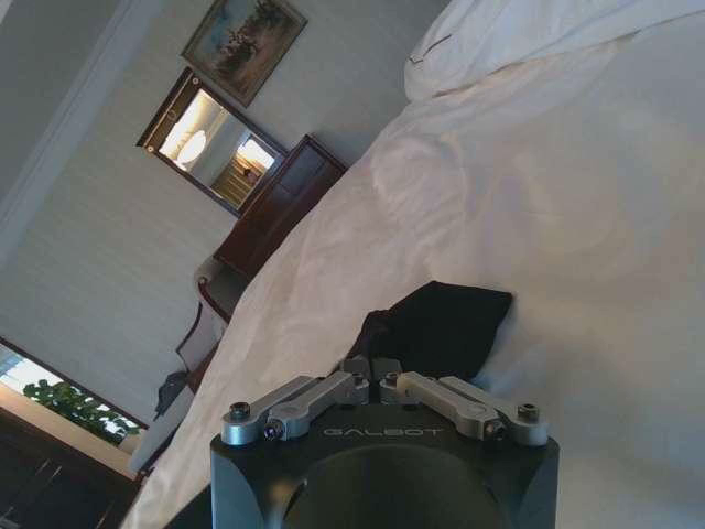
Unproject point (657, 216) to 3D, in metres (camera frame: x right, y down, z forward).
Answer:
(0.155, -0.026, 0.214)

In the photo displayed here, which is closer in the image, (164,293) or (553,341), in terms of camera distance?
(553,341)

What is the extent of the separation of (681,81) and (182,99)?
3626 mm

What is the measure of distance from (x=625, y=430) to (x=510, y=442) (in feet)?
0.26

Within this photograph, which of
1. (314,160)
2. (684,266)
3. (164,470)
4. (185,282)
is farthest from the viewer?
(185,282)

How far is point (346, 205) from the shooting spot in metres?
1.02

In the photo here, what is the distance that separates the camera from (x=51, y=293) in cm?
387.5

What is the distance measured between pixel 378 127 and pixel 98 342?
322.0cm

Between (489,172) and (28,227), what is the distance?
4.35 meters

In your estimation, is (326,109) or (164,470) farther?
(326,109)

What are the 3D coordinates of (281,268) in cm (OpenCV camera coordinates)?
(-17.6, -0.1, 116.6)

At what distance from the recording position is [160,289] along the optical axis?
388.1 centimetres

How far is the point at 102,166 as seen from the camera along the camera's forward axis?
3530 mm

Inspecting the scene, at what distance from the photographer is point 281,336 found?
689 mm

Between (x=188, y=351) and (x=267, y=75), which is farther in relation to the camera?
(x=188, y=351)

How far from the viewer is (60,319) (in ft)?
12.98

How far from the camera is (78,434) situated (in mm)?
4682

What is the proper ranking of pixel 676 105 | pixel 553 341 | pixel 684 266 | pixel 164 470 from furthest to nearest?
pixel 164 470, pixel 676 105, pixel 553 341, pixel 684 266

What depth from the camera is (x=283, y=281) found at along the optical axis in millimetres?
1019

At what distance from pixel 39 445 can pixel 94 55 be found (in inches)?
149.27

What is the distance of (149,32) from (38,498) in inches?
168.39

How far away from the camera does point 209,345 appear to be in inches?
153.86

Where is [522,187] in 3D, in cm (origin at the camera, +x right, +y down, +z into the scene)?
(13.9, -6.4, 34.1)
